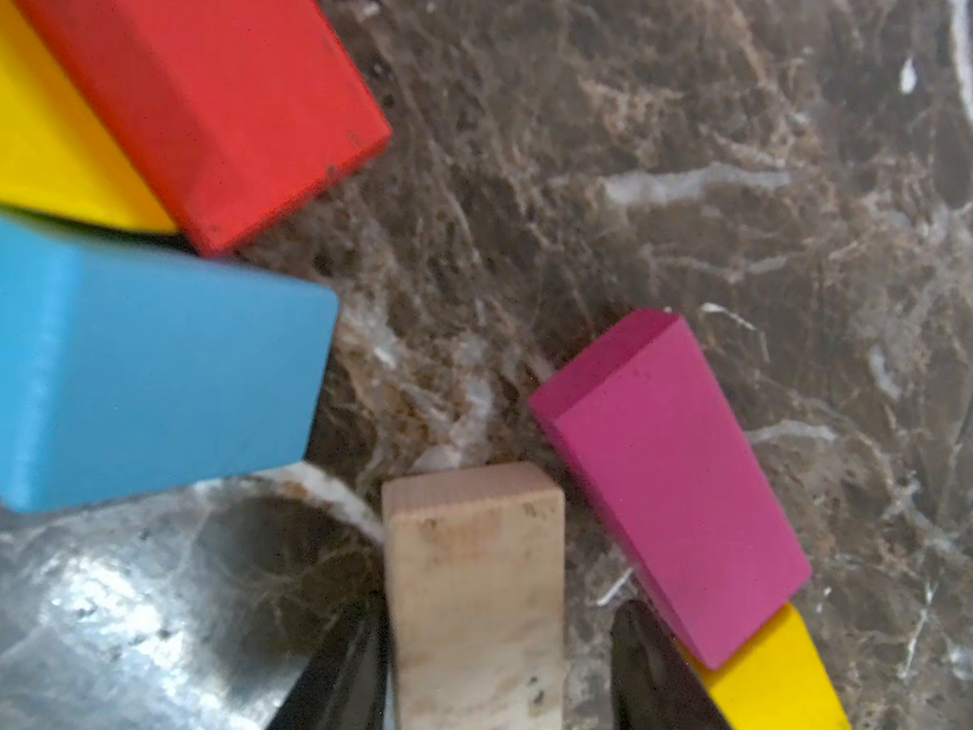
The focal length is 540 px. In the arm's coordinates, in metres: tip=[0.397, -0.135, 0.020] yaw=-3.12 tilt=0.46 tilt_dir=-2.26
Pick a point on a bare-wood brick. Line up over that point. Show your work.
Bare-wood brick: at (475, 629)
Where the gripper would land: (494, 629)
Gap right in the image ~ -0.005 m
Gap up in the image ~ 0.005 m
Image right, in the arm's axes = (cos(yaw), sin(yaw)) = (cos(-3.12), sin(-3.12)) = (-1.000, -0.022)
Image up, in the arm's axes = (-sin(yaw), cos(yaw)) = (0.022, -1.000)
Move = gap right * image right + gap up * image up = -0.005 * (-1.000, -0.022) + 0.005 * (0.022, -1.000) = (0.005, -0.005) m
Target = tip + move = (0.397, -0.135) + (0.005, -0.005) = (0.402, -0.140) m
Distance to move = sqrt(0.005**2 + (-0.005)**2) = 0.007 m
Lined up before moving (within 0.02 m)? 0.007 < 0.02, so yes
